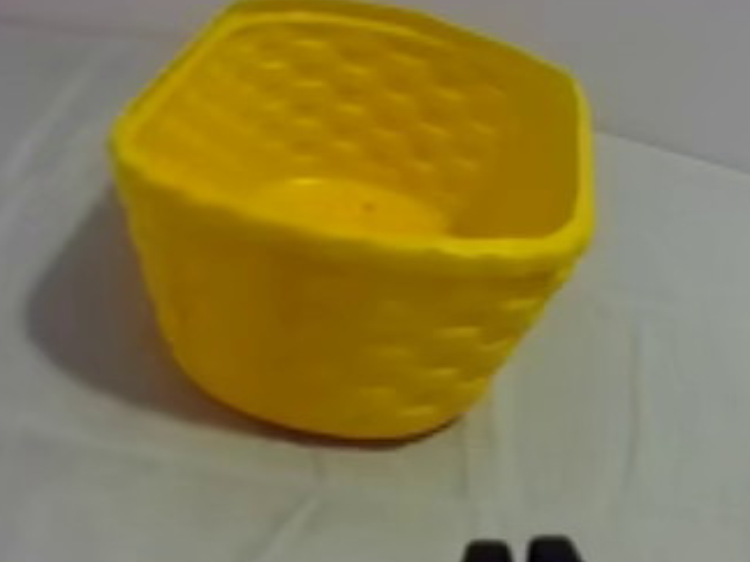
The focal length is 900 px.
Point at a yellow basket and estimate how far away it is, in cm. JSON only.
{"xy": [353, 153], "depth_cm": 50.8}
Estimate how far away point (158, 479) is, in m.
0.35
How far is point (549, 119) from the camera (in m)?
0.45
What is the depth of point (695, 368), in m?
0.50
